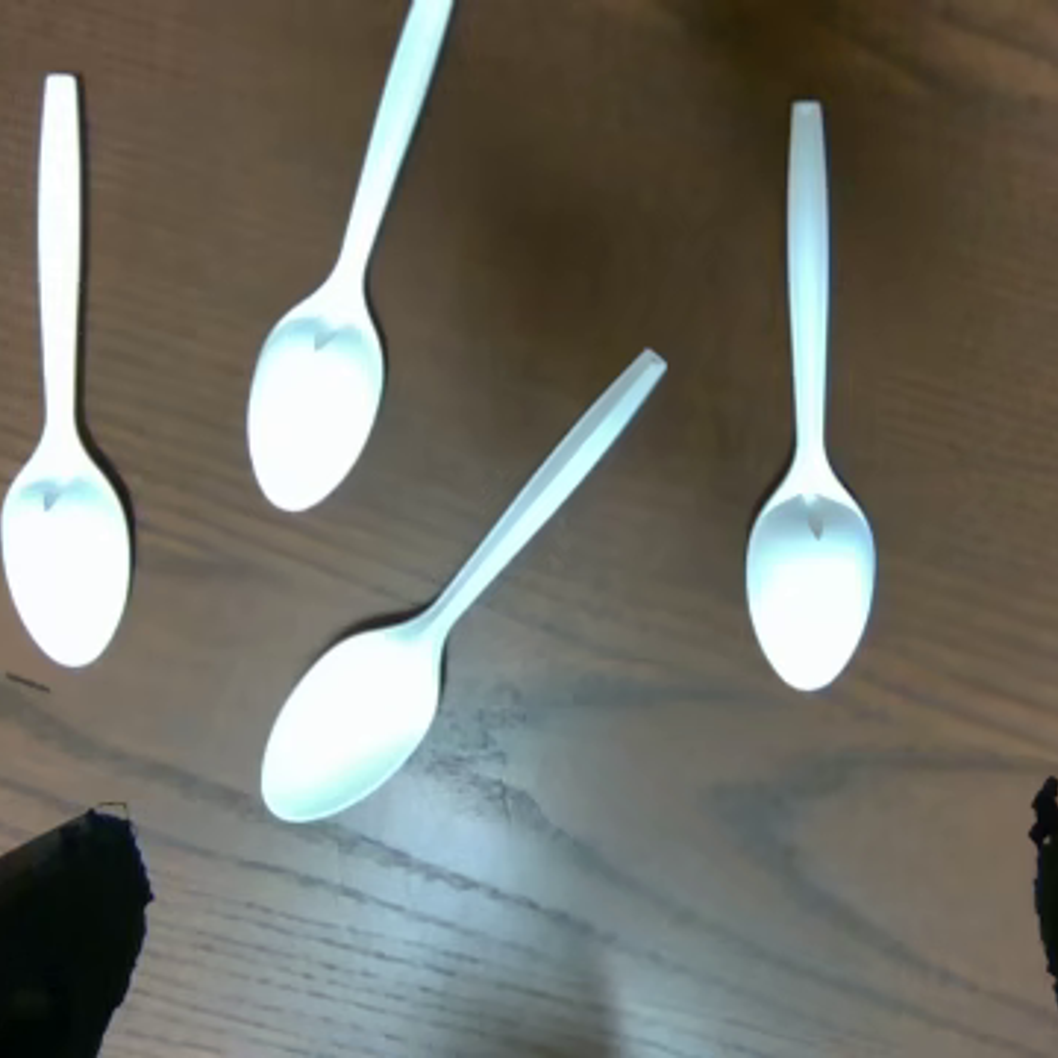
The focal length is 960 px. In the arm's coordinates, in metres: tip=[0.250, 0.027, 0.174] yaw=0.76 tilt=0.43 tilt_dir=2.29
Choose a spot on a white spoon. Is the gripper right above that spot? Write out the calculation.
White spoon: at (812, 539)
Spot straight below the gripper: (561, 627)
Offset right in the picture ≈ 0.072 m
Offset up in the picture ≈ 0.027 m
Picture right, in the arm's axes = (cos(yaw), sin(yaw)) = (cos(0.76), sin(0.76)) = (0.725, 0.689)
Picture up, in the arm's axes = (-sin(yaw), cos(yaw)) = (-0.689, 0.725)
Move = offset right × picture right + offset up × picture up = 0.072 × (0.725, 0.689) + 0.027 × (-0.689, 0.725) = (0.034, 0.069) m
Target = tip + move = (0.250, 0.027) + (0.034, 0.069) = (0.284, 0.096) m
Distance to move = √(0.034² + 0.069²) = 0.077 m
Lined up (within 0.02 m)? 0.077 ≥ 0.02, so no
